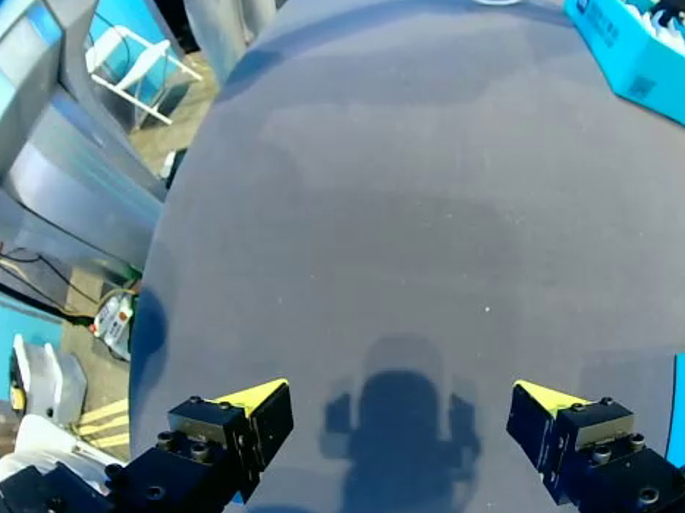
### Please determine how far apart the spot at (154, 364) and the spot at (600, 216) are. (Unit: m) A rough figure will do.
around 0.53 m

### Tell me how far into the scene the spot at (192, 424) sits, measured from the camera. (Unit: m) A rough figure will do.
around 0.07 m

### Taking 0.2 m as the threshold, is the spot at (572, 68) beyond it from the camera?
yep

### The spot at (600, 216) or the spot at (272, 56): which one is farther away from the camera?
the spot at (272, 56)

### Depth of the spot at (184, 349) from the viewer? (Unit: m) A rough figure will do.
around 0.30 m

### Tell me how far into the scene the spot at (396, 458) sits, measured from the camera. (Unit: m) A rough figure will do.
around 0.22 m

